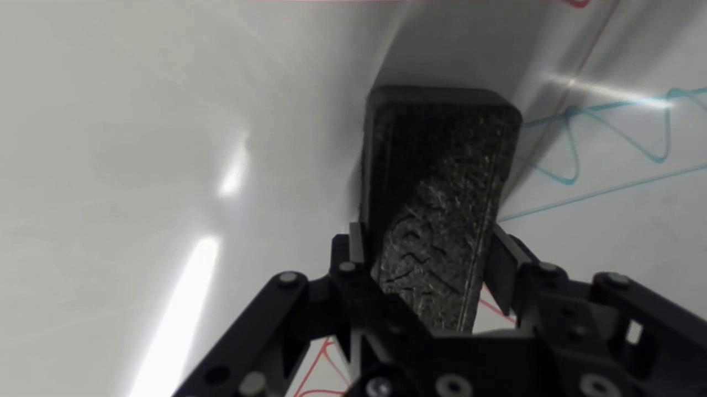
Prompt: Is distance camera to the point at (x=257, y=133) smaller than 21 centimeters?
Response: Yes.

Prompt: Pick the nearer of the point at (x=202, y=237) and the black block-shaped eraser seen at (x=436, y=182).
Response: The black block-shaped eraser seen at (x=436, y=182).

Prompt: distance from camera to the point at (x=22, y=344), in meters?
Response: 0.189 meters.

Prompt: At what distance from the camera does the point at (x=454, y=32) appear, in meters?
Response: 0.146 meters.

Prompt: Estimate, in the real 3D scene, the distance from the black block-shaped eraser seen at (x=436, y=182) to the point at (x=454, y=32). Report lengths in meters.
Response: 0.060 meters.

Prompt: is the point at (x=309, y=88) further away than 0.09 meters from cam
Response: Yes.

